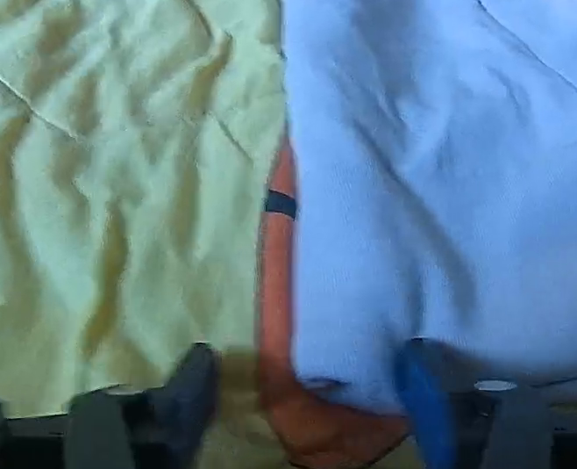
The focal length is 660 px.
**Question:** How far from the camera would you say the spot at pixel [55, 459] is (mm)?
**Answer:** 91 mm

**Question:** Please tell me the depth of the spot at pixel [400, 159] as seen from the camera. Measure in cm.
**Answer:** 19.4 cm

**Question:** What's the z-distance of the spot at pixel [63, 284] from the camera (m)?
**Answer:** 0.178 m

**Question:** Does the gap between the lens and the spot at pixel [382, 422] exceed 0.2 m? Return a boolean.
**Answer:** False

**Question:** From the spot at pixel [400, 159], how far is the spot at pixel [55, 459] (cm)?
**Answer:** 13.6 cm

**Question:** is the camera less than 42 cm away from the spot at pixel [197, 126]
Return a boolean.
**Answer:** True

